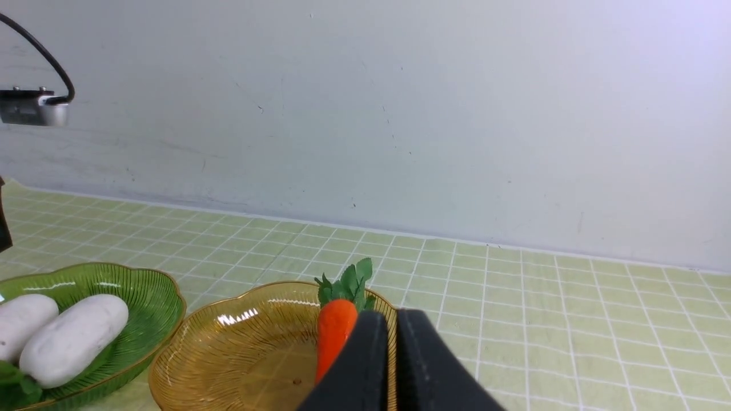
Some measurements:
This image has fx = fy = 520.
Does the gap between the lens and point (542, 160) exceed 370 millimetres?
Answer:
Yep
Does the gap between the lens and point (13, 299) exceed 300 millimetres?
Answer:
Yep
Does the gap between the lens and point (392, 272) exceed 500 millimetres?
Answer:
Yep
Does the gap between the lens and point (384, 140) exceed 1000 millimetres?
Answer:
Nope
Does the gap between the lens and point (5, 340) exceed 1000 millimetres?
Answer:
Nope
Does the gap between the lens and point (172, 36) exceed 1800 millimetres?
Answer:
Nope
